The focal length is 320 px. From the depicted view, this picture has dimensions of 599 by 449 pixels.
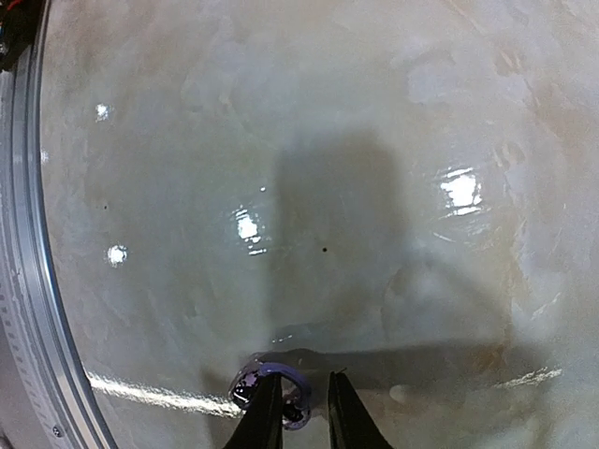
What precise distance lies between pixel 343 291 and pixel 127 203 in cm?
9.3

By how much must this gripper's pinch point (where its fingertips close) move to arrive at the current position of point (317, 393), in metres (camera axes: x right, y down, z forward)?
(0.005, 0.007, 0.008)

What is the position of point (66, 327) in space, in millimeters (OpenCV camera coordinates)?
(-138, 62, 147)

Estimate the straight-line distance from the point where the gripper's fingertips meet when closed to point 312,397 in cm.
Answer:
1.2

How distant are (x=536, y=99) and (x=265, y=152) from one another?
3.44 inches

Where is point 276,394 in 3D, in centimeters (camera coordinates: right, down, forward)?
(-0.7, 4.7, 8.0)

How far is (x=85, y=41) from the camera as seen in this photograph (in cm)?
12.8

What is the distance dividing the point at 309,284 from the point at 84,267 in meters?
0.12

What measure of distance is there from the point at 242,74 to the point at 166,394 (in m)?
0.14

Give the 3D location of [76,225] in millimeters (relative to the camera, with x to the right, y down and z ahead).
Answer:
(-113, 1, 134)

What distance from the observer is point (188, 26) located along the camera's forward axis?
0.11 metres

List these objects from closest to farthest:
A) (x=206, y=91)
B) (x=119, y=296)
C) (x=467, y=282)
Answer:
(x=467, y=282)
(x=206, y=91)
(x=119, y=296)

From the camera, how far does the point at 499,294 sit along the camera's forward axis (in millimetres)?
81

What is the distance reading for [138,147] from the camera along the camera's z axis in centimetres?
11.6

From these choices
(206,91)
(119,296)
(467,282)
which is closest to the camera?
(467,282)

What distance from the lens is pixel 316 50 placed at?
0.09 meters

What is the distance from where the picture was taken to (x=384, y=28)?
8.5cm

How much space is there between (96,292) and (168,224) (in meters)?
0.06

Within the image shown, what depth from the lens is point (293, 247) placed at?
99mm

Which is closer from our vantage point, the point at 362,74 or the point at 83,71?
the point at 362,74

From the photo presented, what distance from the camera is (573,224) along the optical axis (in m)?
0.07

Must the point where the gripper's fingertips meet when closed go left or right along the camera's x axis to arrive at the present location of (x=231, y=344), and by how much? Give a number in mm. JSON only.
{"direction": "left", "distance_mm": 27}

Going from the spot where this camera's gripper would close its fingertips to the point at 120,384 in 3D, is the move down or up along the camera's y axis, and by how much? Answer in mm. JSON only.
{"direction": "down", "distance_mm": 33}

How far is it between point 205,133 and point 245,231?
38 mm

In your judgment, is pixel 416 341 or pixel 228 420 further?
pixel 228 420

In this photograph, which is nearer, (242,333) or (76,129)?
(242,333)

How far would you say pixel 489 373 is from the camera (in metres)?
0.08
